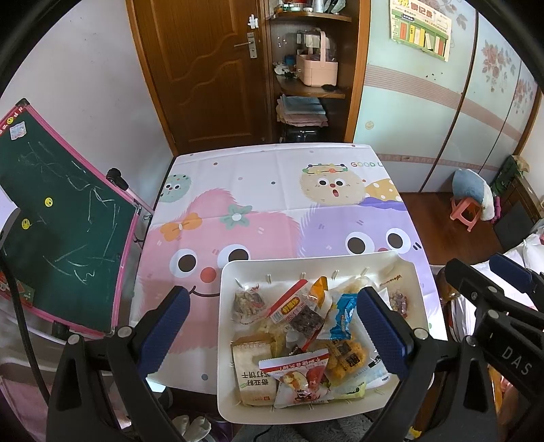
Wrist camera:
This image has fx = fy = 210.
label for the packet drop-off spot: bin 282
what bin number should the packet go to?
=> it should go to bin 282.
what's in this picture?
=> a white bin full of packets sits on a table with a colorful cartoon cover, with black gripper arms reaching in from the bottom corners.
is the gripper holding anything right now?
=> no, the grippers look empty and are just hovering over the table.
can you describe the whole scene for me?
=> it's a room seen from above, with a cartoon-covered table in the middle and a white bin of assorted packets at its near edge. there's a brown door and some shelves at the back, a green chalkboard on the left and a small stool on the right. black robot arms come in from both sides at the bottom.
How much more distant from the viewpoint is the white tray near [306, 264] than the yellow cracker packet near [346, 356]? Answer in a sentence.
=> That's about 8.8 cm.
